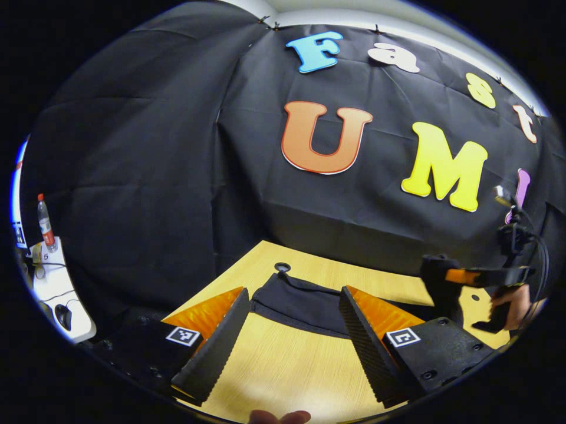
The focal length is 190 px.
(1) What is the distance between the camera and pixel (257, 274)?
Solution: About 53 cm.
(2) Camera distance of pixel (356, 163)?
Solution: Depth: 60 cm.
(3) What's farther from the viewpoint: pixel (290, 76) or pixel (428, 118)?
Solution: Pixel (290, 76) is further away.
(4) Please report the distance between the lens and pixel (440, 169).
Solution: I'd estimate 49 cm.
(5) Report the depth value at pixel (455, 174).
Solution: Pixel (455, 174) sits about 47 cm away.
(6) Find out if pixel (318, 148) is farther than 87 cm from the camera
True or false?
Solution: false
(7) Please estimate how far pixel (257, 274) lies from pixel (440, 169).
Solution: I'd say 76 cm.
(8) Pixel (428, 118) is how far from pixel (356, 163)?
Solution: My estimate is 38 cm.
